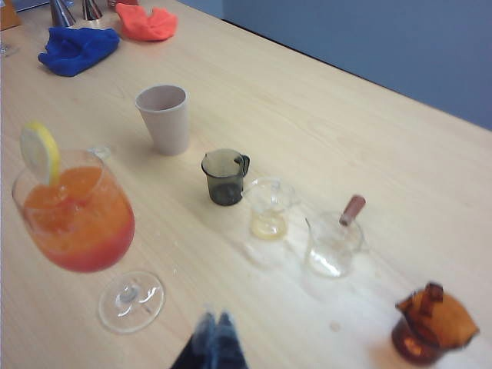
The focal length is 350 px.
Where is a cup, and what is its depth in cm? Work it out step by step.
Position in the image: (170, 136)
Edges: (160, 84), (164, 153)
Apparent size = sqrt((164 - 160)^2 + (153 - 84)^2) = 69 px
Physical size ≈ 10.7 cm
Depth = focal length * physical size / apparent size = 350 * 10.7 / 69 = 54.3 cm
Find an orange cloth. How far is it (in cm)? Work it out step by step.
Position in the image: (157, 27)
Edges: (121, 20), (176, 27)
Apparent size = sqrt((176 - 121)^2 + (27 - 20)^2) = 55 px
Physical size ≈ 13.2 cm
Depth = focal length * physical size / apparent size = 350 * 13.2 / 55 = 84.0 cm
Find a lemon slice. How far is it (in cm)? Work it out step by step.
Position in the image: (40, 151)
Edges: (31, 122), (49, 184)
Apparent size = sqrt((49 - 31)^2 + (184 - 122)^2) = 65 px
Physical size ≈ 4.7 cm
Depth = focal length * physical size / apparent size = 350 * 4.7 / 65 = 25.3 cm
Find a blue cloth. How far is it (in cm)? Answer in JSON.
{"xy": [74, 50], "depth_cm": 78.4}
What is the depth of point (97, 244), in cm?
26.5
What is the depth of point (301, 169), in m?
0.543
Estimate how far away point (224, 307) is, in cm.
39.3
